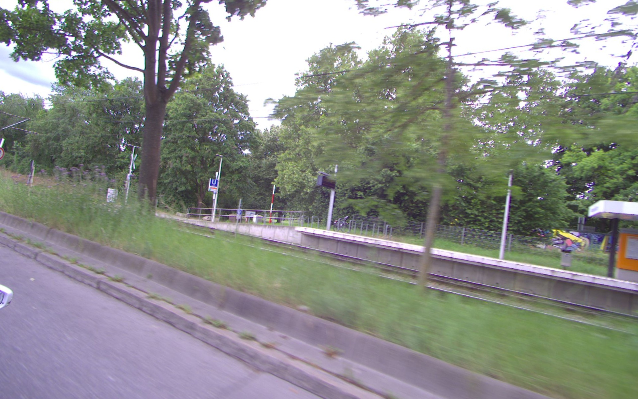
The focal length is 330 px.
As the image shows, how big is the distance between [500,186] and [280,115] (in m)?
4.14

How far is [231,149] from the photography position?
33401 mm

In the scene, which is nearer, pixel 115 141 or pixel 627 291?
pixel 627 291

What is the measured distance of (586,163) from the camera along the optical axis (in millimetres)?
22324

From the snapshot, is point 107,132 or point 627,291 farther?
point 107,132

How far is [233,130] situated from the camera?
3479 centimetres

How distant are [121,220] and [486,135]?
655 centimetres

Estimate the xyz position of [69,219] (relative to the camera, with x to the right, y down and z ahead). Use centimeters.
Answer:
(-486, 21, 637)

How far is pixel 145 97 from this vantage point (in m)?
9.35

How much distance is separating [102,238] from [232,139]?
1153 inches

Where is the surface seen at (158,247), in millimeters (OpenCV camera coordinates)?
(-2442, 561, 4945)

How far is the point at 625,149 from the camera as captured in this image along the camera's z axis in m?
3.10

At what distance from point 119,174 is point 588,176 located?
145 feet

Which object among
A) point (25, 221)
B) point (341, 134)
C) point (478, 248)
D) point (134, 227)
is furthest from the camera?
point (478, 248)

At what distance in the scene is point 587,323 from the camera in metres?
9.20

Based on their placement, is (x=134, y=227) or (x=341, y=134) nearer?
(x=341, y=134)

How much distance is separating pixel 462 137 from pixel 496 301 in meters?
8.85

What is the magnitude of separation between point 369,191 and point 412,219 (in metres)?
3.46

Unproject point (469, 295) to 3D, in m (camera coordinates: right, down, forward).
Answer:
(4.70, 2.66, 10.38)

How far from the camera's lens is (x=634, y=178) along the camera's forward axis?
2293 centimetres

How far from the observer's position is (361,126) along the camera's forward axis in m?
4.54

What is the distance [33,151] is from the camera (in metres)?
45.5

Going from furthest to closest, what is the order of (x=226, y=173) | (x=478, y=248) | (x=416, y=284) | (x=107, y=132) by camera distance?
1. (x=107, y=132)
2. (x=226, y=173)
3. (x=478, y=248)
4. (x=416, y=284)
